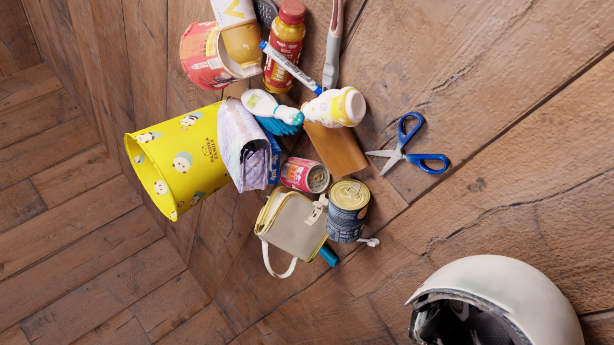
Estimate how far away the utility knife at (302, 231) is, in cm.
106.1
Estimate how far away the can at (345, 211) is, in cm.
83.8
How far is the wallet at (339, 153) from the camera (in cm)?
80.2
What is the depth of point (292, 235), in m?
0.91
